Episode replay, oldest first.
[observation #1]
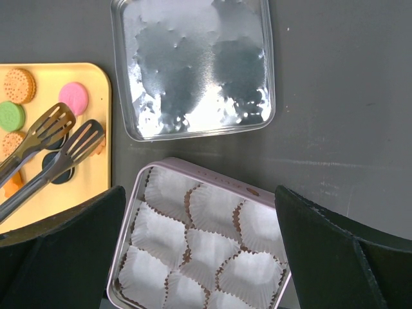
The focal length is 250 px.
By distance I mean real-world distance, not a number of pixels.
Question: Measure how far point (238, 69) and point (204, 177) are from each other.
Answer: approx 12.9 cm

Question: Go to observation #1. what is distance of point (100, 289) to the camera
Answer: Point (100, 289) sits about 11.2 cm away.

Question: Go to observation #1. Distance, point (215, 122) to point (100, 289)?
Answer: About 22.2 cm, straight-line.

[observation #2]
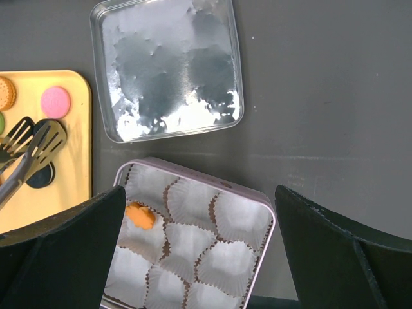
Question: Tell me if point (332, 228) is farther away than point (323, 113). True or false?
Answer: False

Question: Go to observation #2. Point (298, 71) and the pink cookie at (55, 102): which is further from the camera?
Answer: The pink cookie at (55, 102) is further.

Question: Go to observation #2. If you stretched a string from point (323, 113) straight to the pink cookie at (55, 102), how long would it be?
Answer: Roughly 35.4 cm.

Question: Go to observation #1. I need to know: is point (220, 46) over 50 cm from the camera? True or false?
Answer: False

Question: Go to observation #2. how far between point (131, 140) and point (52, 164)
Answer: Approximately 12.4 cm.

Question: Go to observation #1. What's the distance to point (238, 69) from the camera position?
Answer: Somewhere near 28.9 cm.

